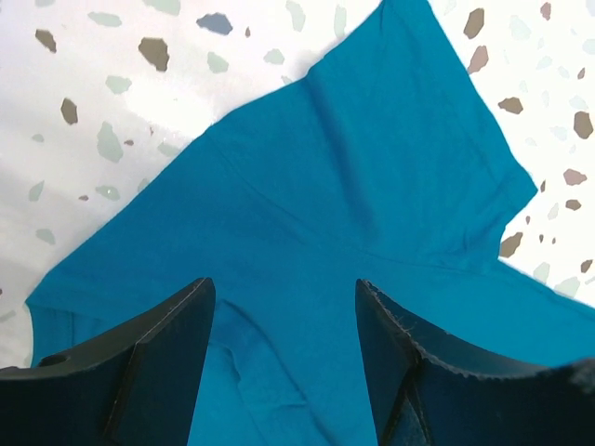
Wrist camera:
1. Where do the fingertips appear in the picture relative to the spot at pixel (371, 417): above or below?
above
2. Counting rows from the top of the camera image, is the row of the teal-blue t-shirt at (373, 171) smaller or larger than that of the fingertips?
smaller
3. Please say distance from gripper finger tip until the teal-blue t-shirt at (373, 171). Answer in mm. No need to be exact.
120 millimetres
